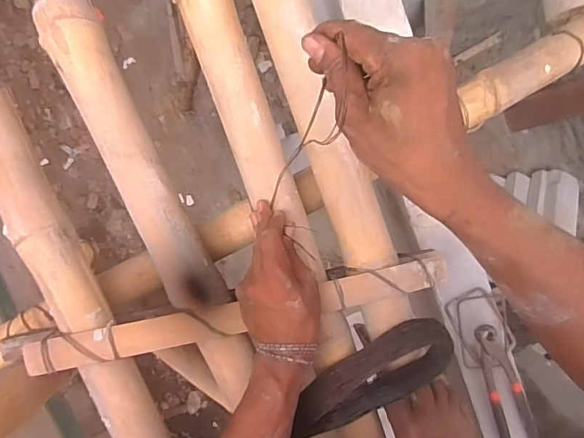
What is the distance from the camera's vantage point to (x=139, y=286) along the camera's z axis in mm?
588

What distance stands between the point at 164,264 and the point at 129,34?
2.437 m

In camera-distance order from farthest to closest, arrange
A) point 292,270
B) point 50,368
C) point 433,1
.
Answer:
point 433,1, point 50,368, point 292,270

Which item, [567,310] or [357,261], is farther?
[357,261]

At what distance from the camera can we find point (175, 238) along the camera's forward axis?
1.687ft

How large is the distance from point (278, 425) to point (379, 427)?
173 mm

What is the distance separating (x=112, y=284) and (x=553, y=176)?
254.5cm

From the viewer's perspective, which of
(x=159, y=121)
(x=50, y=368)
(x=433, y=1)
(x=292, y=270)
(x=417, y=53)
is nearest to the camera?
(x=417, y=53)

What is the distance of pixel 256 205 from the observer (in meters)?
0.510

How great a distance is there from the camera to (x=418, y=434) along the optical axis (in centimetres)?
51.1

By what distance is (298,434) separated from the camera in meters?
0.483

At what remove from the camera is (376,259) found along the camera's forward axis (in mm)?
514

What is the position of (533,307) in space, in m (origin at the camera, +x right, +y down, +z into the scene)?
(0.168, 0.062, 0.313)

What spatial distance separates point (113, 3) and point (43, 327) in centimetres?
243.4

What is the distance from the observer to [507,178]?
8.428 ft

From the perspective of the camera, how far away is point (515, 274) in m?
0.301

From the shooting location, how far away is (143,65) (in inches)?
103.62

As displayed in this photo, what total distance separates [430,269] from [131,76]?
247.2 centimetres

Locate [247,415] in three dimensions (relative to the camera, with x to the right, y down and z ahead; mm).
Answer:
(-39, 178, 423)

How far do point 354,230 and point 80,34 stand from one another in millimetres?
337

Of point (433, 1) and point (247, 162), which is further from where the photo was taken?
point (433, 1)

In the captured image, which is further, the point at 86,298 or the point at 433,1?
the point at 433,1

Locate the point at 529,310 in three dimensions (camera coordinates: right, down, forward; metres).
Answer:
(0.167, 0.065, 0.317)
